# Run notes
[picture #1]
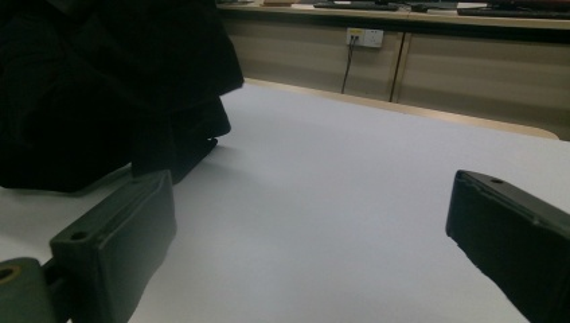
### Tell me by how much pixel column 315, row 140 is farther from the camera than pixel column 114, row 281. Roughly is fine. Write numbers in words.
twenty-nine centimetres

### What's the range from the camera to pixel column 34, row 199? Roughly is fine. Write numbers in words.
twenty-four centimetres

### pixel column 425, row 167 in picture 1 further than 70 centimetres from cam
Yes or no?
no

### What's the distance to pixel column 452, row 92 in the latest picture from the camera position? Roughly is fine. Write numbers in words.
one hundred thirty-six centimetres

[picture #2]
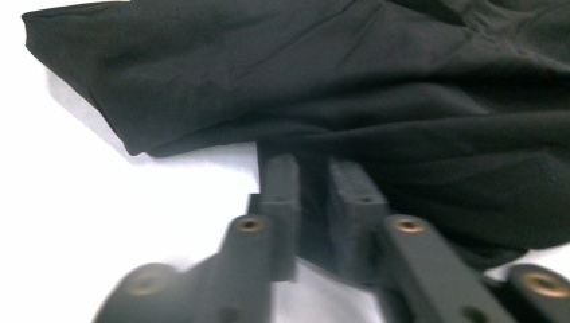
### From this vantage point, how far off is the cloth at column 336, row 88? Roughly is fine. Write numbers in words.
twelve centimetres

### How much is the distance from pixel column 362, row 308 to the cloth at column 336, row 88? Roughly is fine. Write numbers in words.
eight centimetres

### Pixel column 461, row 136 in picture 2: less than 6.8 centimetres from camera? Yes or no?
no

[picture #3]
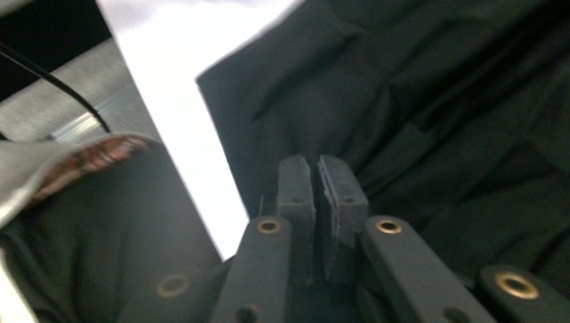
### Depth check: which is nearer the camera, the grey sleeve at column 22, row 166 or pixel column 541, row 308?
pixel column 541, row 308

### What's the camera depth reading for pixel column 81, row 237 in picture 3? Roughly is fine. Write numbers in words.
twenty-seven centimetres

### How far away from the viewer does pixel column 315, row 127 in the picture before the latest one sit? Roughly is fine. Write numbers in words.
twelve centimetres

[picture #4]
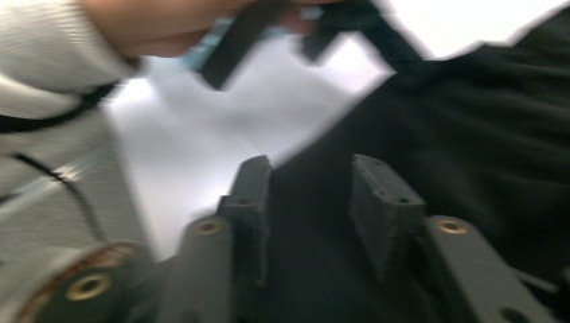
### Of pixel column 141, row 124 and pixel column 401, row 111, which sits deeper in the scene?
pixel column 141, row 124

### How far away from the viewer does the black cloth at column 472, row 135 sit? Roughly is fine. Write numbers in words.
nineteen centimetres

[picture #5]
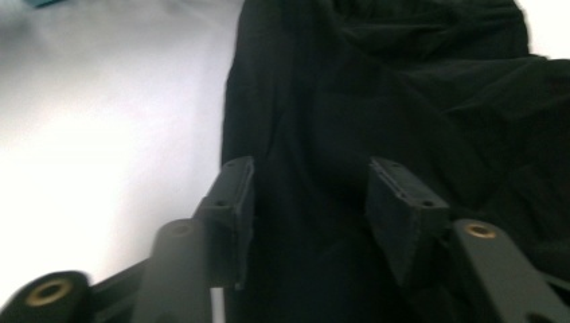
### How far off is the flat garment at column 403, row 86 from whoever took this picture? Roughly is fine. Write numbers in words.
eighteen centimetres

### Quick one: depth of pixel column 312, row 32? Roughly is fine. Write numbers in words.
twenty-one centimetres

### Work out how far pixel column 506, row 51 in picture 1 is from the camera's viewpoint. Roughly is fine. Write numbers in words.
one hundred twenty centimetres

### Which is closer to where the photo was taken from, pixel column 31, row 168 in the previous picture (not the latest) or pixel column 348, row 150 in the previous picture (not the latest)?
pixel column 348, row 150 in the previous picture (not the latest)

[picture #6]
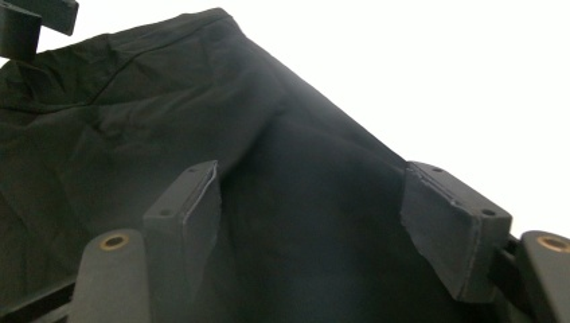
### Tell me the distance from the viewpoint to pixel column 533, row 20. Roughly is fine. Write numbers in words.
twenty-three centimetres

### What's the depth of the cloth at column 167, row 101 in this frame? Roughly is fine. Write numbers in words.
twenty-two centimetres

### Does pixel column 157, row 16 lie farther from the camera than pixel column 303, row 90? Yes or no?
yes

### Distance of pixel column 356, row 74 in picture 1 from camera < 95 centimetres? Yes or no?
no

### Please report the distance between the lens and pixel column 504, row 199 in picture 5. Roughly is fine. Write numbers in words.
fourteen centimetres

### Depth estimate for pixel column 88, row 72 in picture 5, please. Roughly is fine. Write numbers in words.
twenty centimetres

